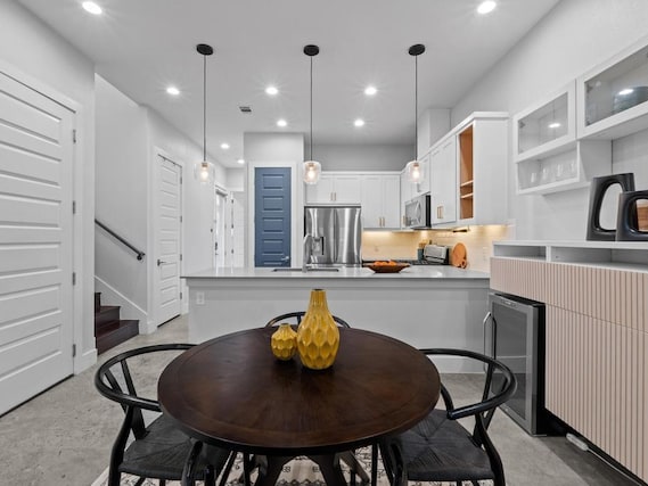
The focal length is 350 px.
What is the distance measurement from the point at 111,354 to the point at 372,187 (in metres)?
4.35

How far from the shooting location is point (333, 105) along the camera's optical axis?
175 inches

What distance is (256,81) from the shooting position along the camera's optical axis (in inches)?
150

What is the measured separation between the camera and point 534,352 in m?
2.17

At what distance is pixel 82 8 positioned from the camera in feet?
8.51

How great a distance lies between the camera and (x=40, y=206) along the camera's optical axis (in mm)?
2674

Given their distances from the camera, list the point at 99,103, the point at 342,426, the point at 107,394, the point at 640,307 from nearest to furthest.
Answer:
the point at 342,426, the point at 107,394, the point at 640,307, the point at 99,103

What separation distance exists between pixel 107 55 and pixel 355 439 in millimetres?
3915

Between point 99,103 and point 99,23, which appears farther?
point 99,103

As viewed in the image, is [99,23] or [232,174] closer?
[99,23]

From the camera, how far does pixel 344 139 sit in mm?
5920

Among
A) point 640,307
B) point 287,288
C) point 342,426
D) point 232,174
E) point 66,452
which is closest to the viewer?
point 342,426

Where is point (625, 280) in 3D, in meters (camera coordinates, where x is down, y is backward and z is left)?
(0.17, -1.59, -1.37)

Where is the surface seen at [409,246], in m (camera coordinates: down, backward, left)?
(0.06, -6.09, -1.49)

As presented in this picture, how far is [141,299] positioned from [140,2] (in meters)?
3.38

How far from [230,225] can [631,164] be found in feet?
24.7

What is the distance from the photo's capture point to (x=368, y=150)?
6.29 metres

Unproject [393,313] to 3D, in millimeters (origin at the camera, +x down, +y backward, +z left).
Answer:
(653, -3217, -642)

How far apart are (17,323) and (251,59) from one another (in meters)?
2.95

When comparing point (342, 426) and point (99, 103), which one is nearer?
point (342, 426)

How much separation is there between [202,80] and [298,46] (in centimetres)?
128

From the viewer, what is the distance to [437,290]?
126 inches

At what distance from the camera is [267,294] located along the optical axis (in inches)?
127
